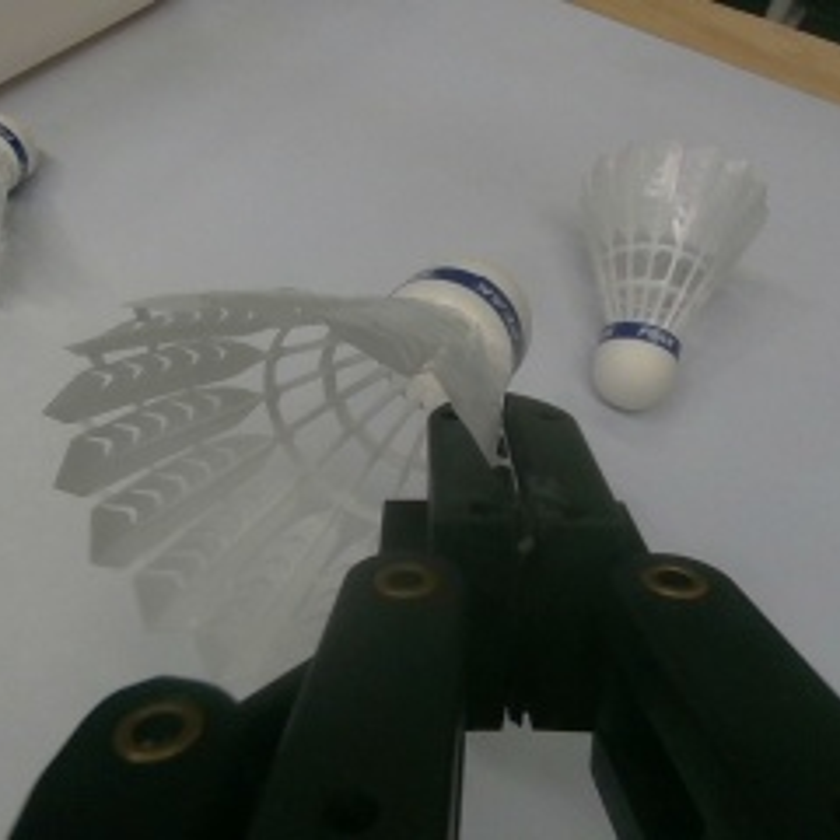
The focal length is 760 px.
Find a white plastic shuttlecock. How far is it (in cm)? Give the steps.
Pixel: (673, 201)
Edge pixels: (673, 145), (673, 372)
Span in pixels = 372 - 145 = 227 px
Physical span ≈ 7.2 cm
Distance from the camera = focal length · physical span / span in pixels = 760 · 7.2 / 227 = 24.1 cm
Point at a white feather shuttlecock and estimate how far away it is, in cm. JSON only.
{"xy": [264, 488], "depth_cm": 15.3}
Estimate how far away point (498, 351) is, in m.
0.138
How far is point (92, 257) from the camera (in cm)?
28.2
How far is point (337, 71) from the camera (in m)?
0.354
